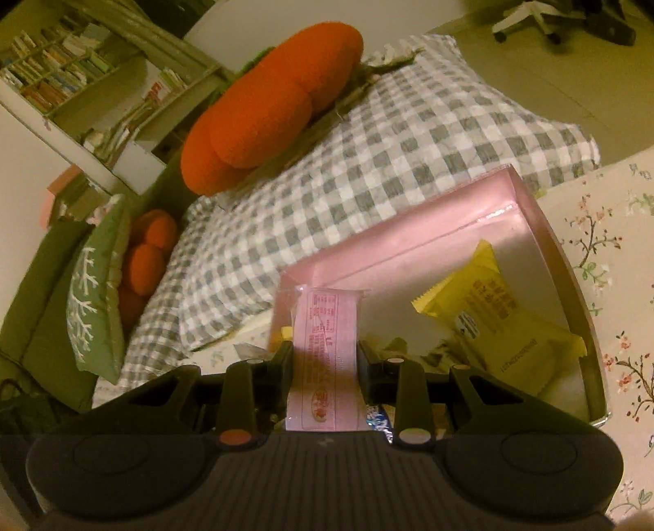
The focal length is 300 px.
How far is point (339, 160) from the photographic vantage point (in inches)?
12.18

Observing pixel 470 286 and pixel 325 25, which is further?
pixel 325 25

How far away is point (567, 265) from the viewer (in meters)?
0.131

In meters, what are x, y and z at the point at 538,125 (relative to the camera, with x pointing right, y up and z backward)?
(0.194, 0.138, -0.198)

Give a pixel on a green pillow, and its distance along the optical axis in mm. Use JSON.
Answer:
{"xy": [93, 293], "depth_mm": 470}

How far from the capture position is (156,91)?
148.0 centimetres

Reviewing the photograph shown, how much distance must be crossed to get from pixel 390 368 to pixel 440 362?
86 mm

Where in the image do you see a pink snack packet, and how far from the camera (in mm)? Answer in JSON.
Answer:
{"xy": [327, 359], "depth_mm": 122}

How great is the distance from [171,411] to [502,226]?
25.6 centimetres

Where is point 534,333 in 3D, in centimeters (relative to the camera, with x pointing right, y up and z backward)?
(10.8, -2.9, -12.7)

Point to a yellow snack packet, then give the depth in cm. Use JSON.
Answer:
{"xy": [498, 317], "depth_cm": 14.4}

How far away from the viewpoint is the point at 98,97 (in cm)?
116.4

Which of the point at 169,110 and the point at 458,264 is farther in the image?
the point at 169,110

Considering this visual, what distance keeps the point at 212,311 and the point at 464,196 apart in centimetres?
34.3

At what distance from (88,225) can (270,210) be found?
0.898m

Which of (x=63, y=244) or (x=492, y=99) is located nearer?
(x=492, y=99)

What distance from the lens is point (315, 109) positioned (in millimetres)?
340

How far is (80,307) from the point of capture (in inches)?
18.55

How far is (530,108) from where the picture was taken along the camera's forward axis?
67.5cm

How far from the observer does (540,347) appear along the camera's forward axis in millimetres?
124
